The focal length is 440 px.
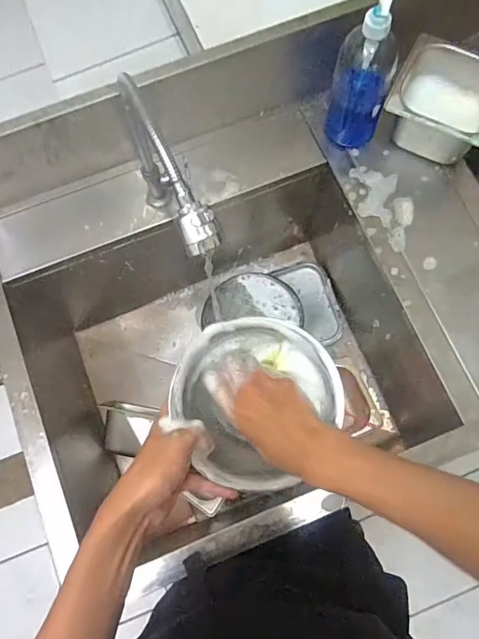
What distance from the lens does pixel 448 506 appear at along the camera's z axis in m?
0.349

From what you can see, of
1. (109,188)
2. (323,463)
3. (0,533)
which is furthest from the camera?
(0,533)

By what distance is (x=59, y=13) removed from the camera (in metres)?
1.099

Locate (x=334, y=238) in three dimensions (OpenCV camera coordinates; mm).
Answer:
(210, -177, 992)

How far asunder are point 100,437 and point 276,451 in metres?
0.599

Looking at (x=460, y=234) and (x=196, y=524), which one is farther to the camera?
(x=196, y=524)

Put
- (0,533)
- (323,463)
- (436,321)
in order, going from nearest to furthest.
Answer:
(323,463) < (436,321) < (0,533)

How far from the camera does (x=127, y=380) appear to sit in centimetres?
107.4

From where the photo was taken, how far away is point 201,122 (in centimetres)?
83.6

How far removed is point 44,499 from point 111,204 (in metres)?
0.515

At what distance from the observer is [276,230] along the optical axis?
3.525ft

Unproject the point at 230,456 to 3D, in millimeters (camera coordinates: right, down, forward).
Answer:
(-13, 193, 603)

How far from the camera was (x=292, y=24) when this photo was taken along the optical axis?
0.730 meters

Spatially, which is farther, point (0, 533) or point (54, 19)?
point (0, 533)

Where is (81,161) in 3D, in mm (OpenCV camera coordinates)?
(-269, -265, 777)

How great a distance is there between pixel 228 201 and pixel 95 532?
600 mm

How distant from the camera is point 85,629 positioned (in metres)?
0.355

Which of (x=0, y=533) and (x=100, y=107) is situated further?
(x=0, y=533)

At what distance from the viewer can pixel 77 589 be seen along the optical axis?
36.3 cm

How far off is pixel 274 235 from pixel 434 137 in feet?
1.359

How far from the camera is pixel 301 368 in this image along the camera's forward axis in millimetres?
482

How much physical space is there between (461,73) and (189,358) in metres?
0.706

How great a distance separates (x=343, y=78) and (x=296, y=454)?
61.3 cm
